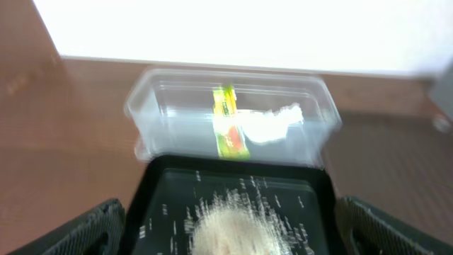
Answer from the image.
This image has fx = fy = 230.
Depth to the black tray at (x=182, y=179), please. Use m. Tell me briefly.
0.365 meters or so.
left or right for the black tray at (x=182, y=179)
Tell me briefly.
Left, that's it.
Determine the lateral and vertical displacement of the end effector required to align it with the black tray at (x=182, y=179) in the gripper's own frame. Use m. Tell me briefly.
Move 0.072 meters left and 0.162 meters down.
